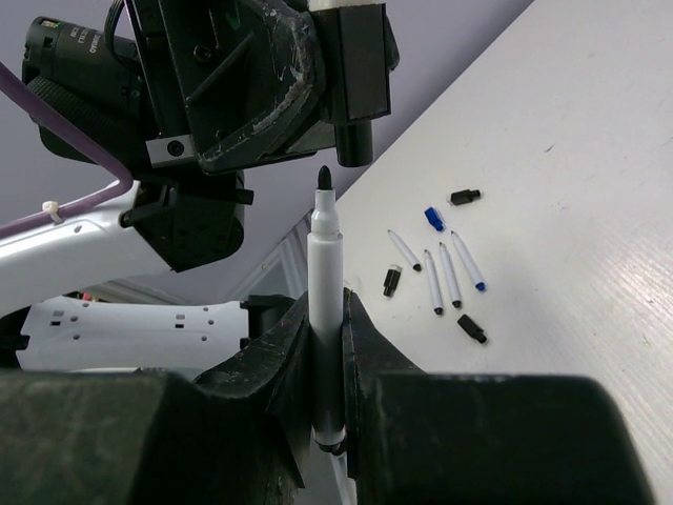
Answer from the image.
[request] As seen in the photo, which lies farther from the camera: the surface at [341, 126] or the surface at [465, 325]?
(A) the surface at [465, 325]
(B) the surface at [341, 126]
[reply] A
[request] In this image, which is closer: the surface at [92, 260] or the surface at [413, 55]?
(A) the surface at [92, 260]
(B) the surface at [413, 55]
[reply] A
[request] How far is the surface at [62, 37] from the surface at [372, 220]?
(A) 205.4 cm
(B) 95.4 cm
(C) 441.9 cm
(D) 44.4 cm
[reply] D
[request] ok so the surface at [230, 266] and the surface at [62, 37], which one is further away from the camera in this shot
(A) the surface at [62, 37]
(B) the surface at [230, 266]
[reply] B
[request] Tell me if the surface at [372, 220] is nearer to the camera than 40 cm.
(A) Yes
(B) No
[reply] B
